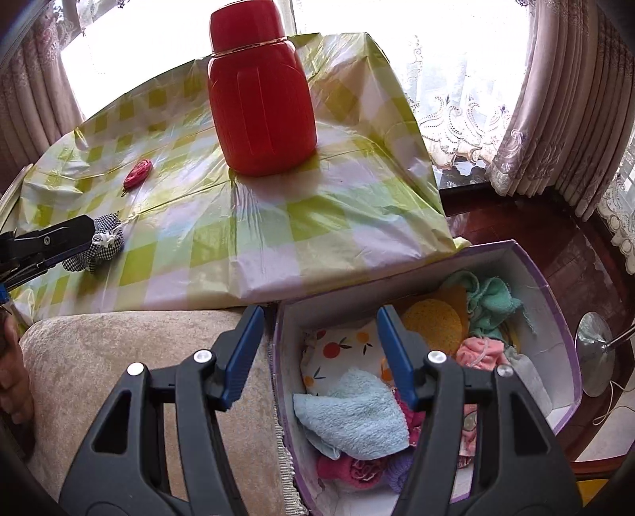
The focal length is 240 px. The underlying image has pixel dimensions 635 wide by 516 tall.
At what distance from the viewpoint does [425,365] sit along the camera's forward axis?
70 millimetres

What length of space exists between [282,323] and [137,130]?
2.191 feet

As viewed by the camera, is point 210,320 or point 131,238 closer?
point 210,320

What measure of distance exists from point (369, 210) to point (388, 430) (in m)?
0.215

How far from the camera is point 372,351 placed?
0.248 meters

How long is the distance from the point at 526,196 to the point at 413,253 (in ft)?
4.880

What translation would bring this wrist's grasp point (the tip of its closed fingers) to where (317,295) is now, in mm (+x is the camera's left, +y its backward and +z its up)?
(5, -110, -11)

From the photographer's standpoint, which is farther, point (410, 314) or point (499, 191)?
point (499, 191)

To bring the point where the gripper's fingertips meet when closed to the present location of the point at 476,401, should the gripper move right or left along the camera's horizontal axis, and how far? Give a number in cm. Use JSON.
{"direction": "right", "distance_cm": 5.1}

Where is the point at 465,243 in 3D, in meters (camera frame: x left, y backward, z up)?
(-0.157, -0.234, 0.003)

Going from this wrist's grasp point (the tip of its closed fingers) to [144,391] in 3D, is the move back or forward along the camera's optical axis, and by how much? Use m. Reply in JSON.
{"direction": "back", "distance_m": 0.079}

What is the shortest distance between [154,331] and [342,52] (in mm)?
458

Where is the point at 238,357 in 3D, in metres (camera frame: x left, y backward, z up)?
(0.029, -0.077, -0.039)

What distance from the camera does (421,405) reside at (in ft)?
0.194

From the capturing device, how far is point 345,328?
268mm

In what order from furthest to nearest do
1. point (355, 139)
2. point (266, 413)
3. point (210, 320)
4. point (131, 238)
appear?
point (355, 139) → point (131, 238) → point (210, 320) → point (266, 413)

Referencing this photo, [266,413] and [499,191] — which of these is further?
[499,191]

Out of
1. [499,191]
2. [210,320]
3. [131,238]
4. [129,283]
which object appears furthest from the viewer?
[499,191]

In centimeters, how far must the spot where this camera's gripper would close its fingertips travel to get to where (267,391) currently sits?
9.2

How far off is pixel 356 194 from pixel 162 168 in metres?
0.372

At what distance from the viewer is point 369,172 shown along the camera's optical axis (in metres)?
0.288

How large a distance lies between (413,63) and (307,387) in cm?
93.1

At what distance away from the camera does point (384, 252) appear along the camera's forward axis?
219 millimetres

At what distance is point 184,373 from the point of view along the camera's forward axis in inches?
2.43

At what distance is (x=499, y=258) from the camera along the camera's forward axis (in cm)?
25.7

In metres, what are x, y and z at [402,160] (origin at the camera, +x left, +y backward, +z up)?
(-0.101, -0.279, 0.107)

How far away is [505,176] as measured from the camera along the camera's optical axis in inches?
35.28
